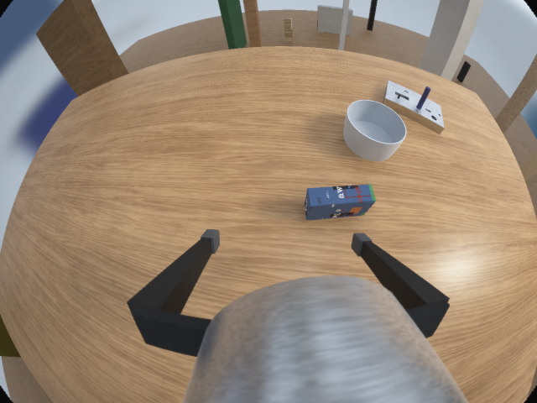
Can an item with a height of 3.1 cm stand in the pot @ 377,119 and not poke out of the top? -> Yes
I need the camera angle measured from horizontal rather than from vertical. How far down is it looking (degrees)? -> 64 degrees
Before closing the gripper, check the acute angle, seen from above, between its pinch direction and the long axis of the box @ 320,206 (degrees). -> 4 degrees
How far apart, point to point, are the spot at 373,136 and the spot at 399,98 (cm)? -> 14.1 cm
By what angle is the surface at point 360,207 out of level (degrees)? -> 90 degrees
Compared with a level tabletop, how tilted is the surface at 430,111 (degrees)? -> 0 degrees
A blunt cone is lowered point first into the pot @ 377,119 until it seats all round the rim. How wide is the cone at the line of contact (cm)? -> 9.9 cm
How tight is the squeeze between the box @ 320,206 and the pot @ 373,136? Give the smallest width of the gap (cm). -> 7.3 cm
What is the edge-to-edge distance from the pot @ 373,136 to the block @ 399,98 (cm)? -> 7.2 cm
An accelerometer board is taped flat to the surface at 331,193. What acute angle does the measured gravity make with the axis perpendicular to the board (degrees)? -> 0 degrees
